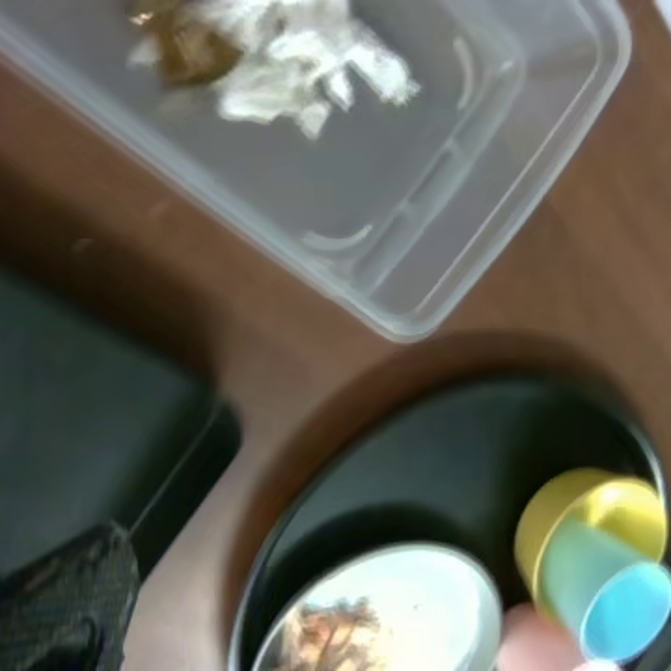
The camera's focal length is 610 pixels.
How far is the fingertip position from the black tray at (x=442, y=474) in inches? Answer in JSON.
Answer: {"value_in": 13.1}
